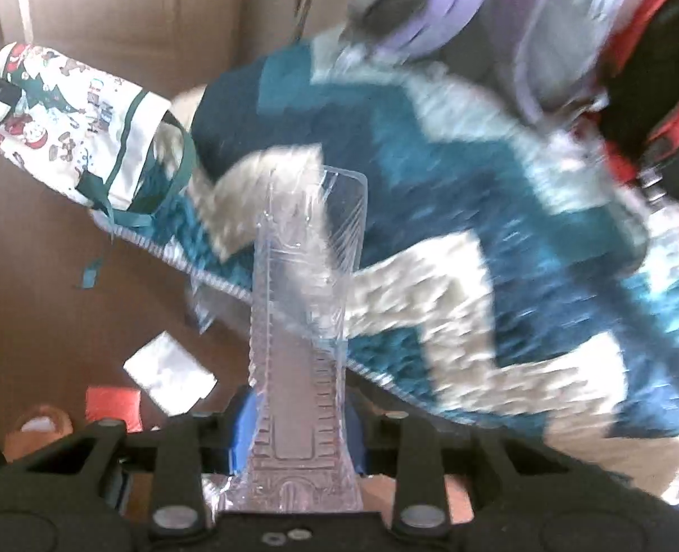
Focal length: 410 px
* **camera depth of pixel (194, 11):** 700 millimeters.
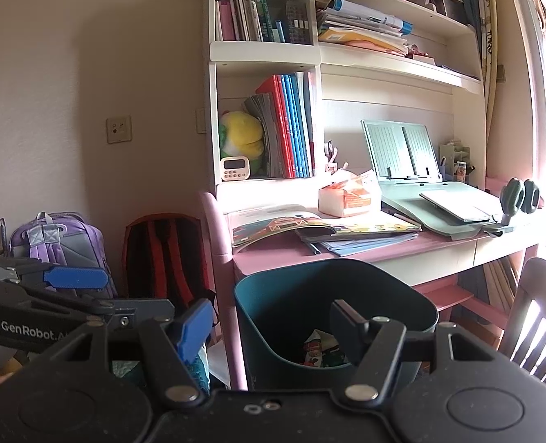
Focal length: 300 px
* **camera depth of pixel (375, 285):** 447 millimeters.
